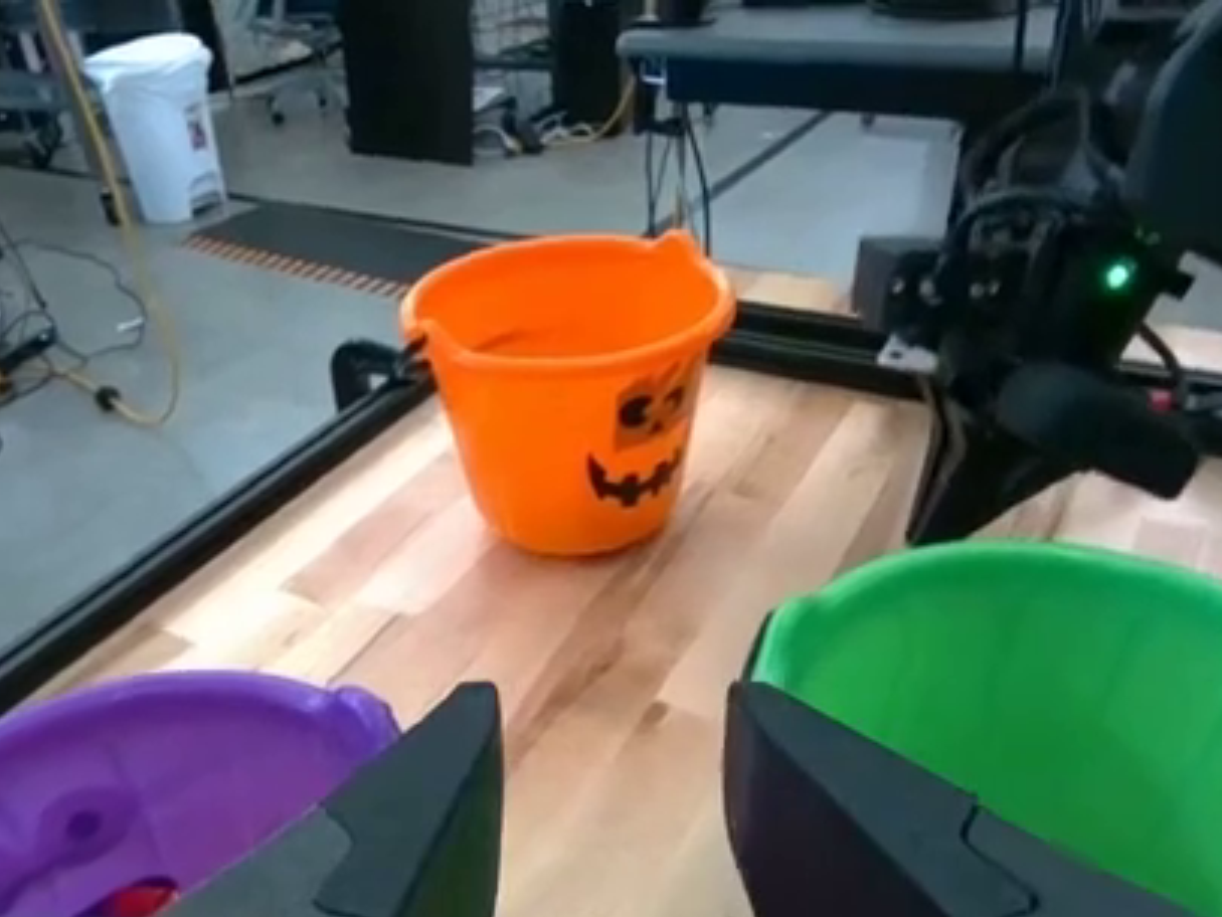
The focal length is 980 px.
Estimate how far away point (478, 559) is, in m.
0.54
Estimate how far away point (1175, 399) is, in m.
0.57
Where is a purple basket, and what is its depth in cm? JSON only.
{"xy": [128, 785], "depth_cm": 29.2}
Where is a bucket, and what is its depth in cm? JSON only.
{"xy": [568, 327], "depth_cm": 57.2}
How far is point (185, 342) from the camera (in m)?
2.94
